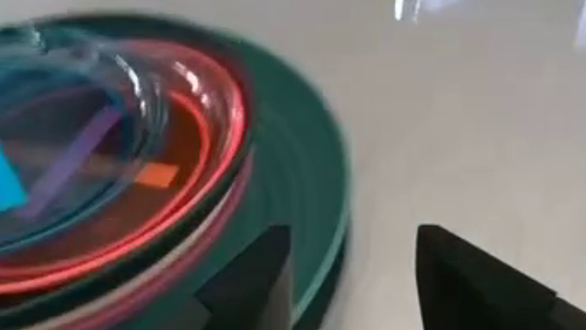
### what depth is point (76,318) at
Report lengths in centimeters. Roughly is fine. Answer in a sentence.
Point (76,318) lies at roughly 19 centimeters from the camera.

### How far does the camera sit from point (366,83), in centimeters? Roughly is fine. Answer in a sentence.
Seen from the camera, point (366,83) lies at a depth of 35 centimeters.

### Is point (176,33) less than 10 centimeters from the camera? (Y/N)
N.

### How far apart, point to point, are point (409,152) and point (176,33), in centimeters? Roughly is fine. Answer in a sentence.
As the crow flies, point (409,152) to point (176,33) is 14 centimeters.

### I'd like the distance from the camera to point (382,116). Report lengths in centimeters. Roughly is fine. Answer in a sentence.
From where the picture was taken, point (382,116) is about 33 centimeters away.

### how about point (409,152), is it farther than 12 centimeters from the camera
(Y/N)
Y.

